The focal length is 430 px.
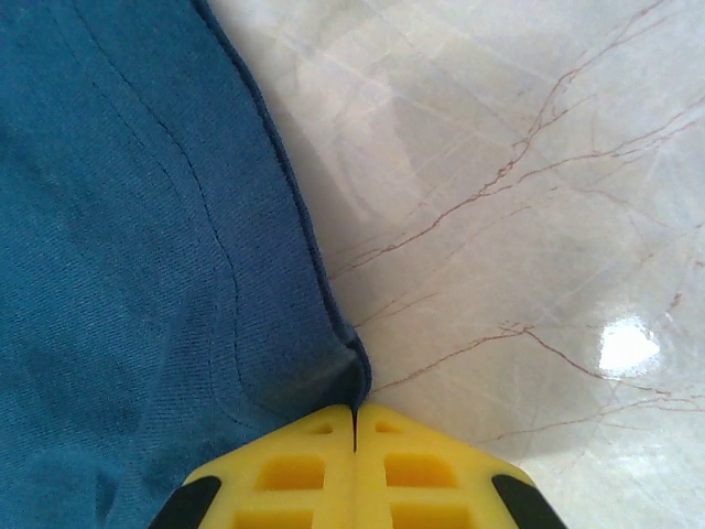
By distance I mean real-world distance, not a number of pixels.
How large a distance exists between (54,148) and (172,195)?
29mm

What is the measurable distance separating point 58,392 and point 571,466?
11.9cm

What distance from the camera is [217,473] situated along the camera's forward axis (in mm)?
64

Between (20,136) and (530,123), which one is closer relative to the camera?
(530,123)

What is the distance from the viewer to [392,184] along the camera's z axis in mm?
76

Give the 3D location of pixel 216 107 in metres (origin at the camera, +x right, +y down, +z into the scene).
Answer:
(-0.024, -0.029, 0.079)

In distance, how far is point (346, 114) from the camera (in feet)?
0.244

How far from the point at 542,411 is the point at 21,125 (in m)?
0.121

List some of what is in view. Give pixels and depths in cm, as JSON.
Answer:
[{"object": "t-shirt", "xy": [132, 252], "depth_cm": 9.2}]

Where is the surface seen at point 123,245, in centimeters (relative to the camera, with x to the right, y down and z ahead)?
(-4.8, -0.4, 9.3)

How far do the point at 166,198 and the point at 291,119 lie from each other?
0.031 meters

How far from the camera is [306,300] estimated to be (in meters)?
0.085

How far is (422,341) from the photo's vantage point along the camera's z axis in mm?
85

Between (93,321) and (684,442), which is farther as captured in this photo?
(93,321)

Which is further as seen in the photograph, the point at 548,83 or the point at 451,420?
the point at 451,420

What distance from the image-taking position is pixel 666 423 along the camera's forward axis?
3.06 inches

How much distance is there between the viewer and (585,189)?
6.9 centimetres

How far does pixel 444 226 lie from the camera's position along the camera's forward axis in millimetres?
77
